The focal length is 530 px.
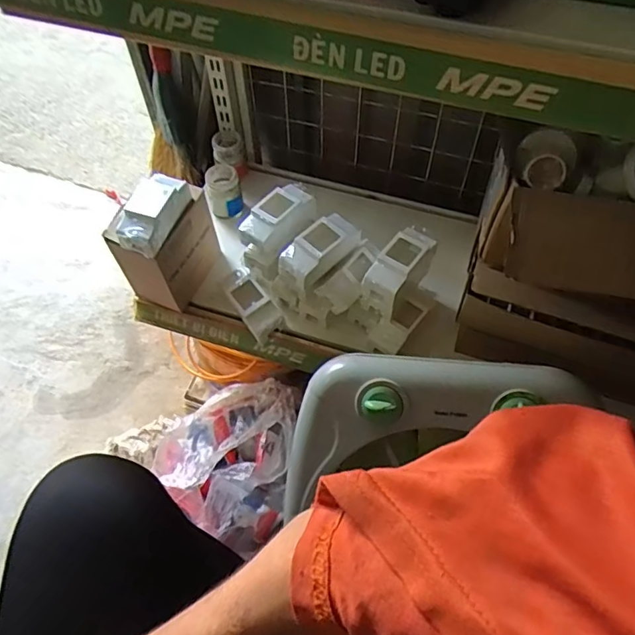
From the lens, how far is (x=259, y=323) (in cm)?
68.6

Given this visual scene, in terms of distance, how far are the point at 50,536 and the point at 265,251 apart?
38.7 cm

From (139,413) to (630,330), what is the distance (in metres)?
0.930

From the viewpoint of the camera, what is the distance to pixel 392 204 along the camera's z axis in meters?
0.822

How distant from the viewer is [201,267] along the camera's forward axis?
2.457 feet

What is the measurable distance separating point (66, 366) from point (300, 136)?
0.727 m

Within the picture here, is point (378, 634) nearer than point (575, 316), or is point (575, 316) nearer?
point (378, 634)

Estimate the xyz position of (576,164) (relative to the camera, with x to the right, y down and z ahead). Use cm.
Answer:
(25.2, -14.9, 51.4)

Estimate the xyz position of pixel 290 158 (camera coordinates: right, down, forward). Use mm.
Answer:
(-51, -298, 992)

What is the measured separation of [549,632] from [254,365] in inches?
29.53

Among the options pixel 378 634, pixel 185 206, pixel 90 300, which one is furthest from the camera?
pixel 90 300

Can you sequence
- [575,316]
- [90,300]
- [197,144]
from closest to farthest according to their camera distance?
[575,316] < [197,144] < [90,300]

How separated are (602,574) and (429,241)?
53.5 cm

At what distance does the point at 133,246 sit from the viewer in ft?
2.040

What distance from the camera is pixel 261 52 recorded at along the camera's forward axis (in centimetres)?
38.1

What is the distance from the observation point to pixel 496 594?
0.153 m

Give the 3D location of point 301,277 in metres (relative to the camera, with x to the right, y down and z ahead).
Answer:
(-0.019, -0.048, 0.631)

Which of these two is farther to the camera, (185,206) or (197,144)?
(197,144)

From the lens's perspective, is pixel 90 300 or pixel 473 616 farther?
pixel 90 300

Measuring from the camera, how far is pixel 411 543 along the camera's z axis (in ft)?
0.570

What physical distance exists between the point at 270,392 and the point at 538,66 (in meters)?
0.534

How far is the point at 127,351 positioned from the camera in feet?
4.003

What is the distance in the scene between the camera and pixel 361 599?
0.174 metres
